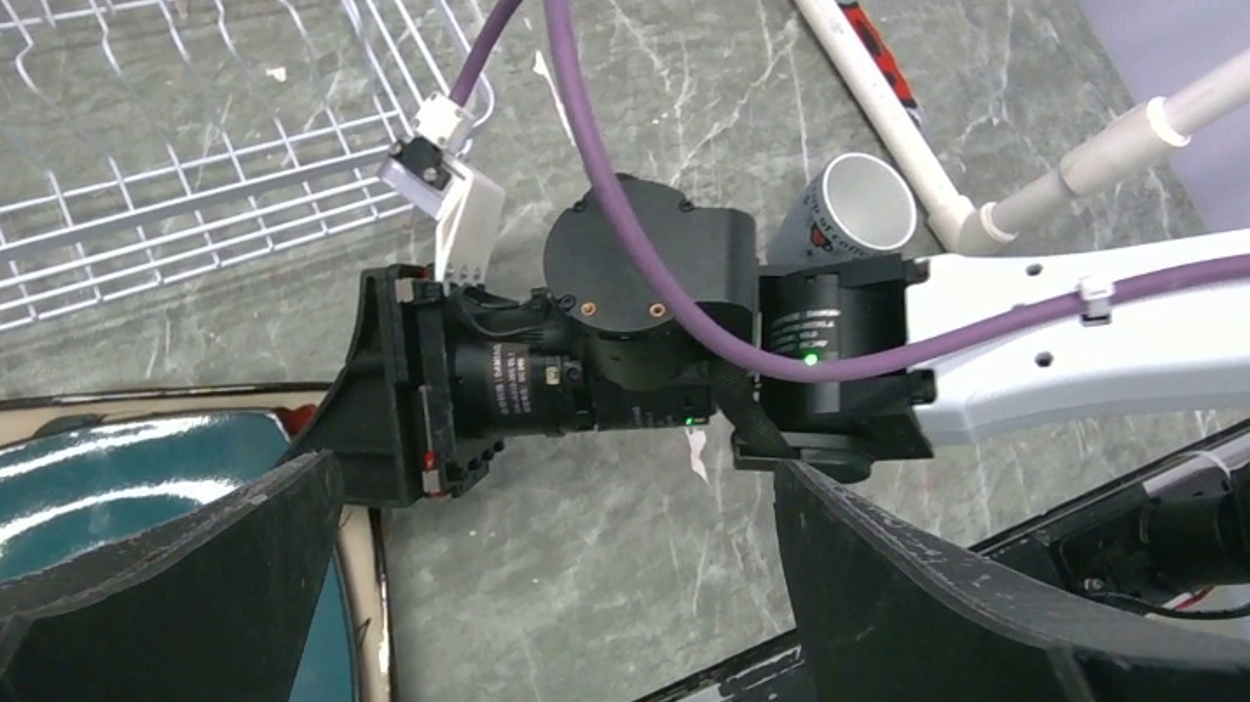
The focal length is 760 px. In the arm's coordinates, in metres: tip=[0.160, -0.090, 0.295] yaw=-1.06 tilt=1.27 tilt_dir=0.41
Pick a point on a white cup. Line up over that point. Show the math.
White cup: pixel (861, 206)
Where the gripper would land: (415, 596)
Offset right in the image ≈ 0.253 m
Offset up in the image ≈ 0.247 m
Image right, in the arm's axes = (cos(yaw), sin(yaw)) = (cos(-1.06), sin(-1.06)) = (0.489, -0.872)
Image up, in the arm's axes = (-sin(yaw), cos(yaw)) = (0.872, 0.489)
Move = offset right * image right + offset up * image up = 0.253 * (0.489, -0.872) + 0.247 * (0.872, 0.489) = (0.339, -0.100) m
Goal = tip + move = (0.160, -0.090) + (0.339, -0.100) = (0.499, -0.190) m
Length of the move = sqrt(0.339^2 + (-0.100)^2) = 0.353 m
Lined up to begin with (within 0.02 m)? 0.353 >= 0.02, so no
